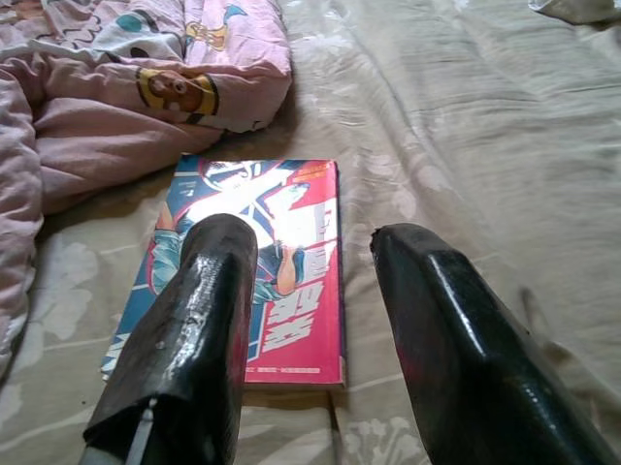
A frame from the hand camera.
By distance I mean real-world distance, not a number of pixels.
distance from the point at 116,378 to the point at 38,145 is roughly 36 cm
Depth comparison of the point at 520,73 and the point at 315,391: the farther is the point at 520,73.
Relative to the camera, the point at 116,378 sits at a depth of 6 cm.
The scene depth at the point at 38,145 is 34 cm.
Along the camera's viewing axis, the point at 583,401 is 22 cm out.
